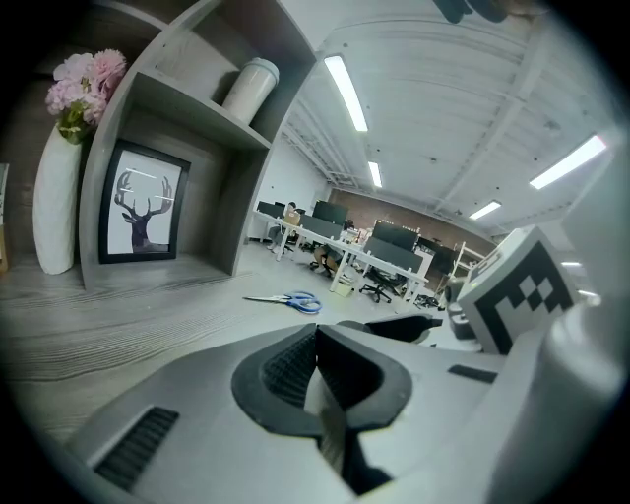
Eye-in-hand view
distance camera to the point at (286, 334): 3.4 in
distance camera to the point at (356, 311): 75.8 in
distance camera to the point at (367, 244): 81.5 in
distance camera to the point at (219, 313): 7.1 in
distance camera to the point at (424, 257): 68.4 in
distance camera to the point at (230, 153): 11.3 in
